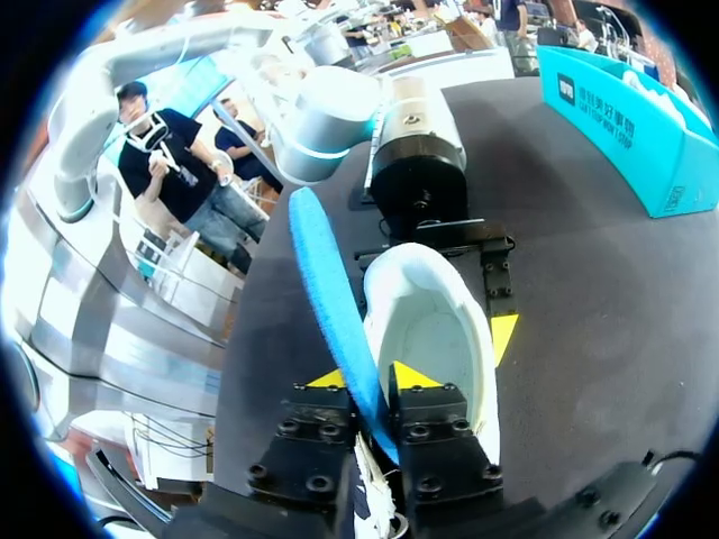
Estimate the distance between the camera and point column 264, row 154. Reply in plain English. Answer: The picture puts point column 264, row 154 at a depth of 1209mm.
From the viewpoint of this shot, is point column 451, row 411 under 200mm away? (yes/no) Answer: yes
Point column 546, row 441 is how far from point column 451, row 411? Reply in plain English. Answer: The distance from point column 451, row 411 to point column 546, row 441 is 140mm.
